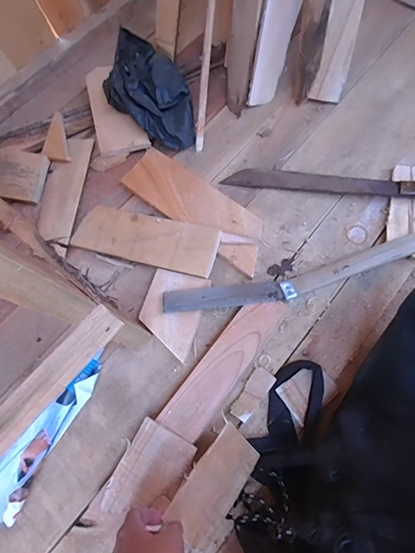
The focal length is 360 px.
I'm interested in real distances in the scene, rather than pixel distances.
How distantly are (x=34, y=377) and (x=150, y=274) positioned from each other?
283 millimetres

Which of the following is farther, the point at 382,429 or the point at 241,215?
the point at 241,215

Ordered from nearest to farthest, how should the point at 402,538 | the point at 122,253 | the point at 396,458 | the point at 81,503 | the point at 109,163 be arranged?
the point at 402,538, the point at 396,458, the point at 81,503, the point at 122,253, the point at 109,163

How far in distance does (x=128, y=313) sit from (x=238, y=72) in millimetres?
503

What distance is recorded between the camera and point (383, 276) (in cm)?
58.5

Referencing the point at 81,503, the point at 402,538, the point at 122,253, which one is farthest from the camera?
the point at 122,253

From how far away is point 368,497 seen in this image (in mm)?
357

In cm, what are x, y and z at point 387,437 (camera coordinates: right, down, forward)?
(19.4, 17.4, 38.8)

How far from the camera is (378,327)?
55.6 centimetres

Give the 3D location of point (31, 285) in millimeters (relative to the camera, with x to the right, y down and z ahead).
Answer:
(-145, 7, 297)

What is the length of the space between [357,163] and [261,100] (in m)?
0.235

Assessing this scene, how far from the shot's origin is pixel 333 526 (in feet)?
1.130

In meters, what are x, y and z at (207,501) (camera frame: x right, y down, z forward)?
(0.000, 0.276, 0.441)

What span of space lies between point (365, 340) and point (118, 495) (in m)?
0.411

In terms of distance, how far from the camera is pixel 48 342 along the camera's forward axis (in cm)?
59.3

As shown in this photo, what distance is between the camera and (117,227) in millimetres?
630

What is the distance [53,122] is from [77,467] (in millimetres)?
612

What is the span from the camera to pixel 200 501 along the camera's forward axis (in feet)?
1.434

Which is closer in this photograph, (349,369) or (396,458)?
(396,458)

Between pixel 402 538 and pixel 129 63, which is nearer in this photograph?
pixel 402 538

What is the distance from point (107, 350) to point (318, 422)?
33.8 cm

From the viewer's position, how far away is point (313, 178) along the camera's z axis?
25.74 inches

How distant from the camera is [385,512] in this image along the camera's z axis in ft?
1.125
